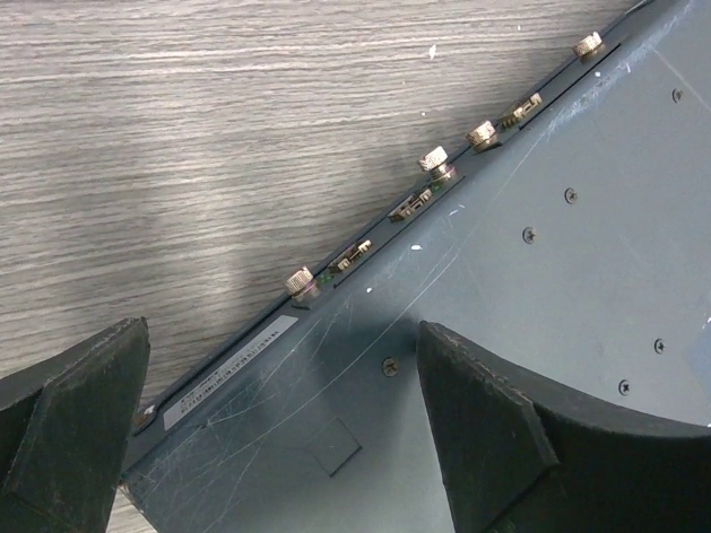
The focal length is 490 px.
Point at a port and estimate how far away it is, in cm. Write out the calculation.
Location: (354, 253)
Opposite edges: (330, 272), (369, 241)
Size in pixels = sqrt((369 - 330)^2 + (272 - 241)^2) = 50 px
Physical size: about 1.7 cm
Distance from the camera = focal length * physical size / size in pixels = 490 * 1.7 / 50 = 16.7 cm
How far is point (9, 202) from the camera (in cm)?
16.0
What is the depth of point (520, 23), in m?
0.221
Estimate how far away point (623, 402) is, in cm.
17.6
